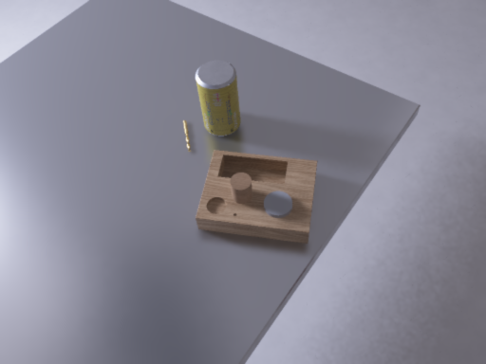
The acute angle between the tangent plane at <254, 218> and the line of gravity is 90°.
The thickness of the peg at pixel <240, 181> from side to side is 3 centimeters.
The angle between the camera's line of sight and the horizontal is 55°.
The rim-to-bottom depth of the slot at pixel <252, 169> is 3 centimeters.
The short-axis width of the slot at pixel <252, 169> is 4 centimeters.
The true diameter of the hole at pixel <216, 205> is 3 centimeters.
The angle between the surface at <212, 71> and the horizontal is 0°.
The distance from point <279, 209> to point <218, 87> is 21 centimeters.
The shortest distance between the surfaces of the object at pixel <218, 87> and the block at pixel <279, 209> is 6 centimeters.
